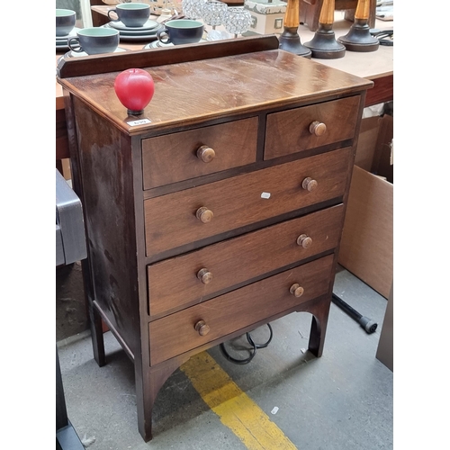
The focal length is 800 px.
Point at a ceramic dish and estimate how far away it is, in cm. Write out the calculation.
Pixel: (161, 44)
Edges: (142, 47), (207, 40)
Apparent span = √((207 - 142)² + (47 - 40)²) = 65 px
Physical span ≈ 16.0 cm
Distance = focal length · physical span / apparent span = 800 · 16.0 / 65 = 196.9 cm
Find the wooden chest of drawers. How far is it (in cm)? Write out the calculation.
Pixel: (210, 194)
Edges: (141, 432), (267, 36)
Apparent span = √((267 - 141)² + (432 - 36)²) = 416 px
Physical span ≈ 89.4 cm
Distance = focal length · physical span / apparent span = 800 · 89.4 / 416 = 171.9 cm
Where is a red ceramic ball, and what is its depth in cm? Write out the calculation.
Pixel: (134, 89)
Edges: (131, 68), (138, 113)
Apparent span = √((138 - 131)² + (113 - 68)²) = 46 px
Physical span ≈ 8.5 cm
Distance = focal length · physical span / apparent span = 800 · 8.5 / 46 = 147.8 cm
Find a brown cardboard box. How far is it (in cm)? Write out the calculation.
Pixel: (371, 211)
Edges: (369, 284), (376, 117)
Apparent span = √((376 - 369)² + (284 - 117)²) = 167 px
Physical span ≈ 49.8 cm
Distance = focal length · physical span / apparent span = 800 · 49.8 / 167 = 238.6 cm
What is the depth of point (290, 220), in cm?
181.6
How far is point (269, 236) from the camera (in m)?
1.80
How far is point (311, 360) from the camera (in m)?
2.15
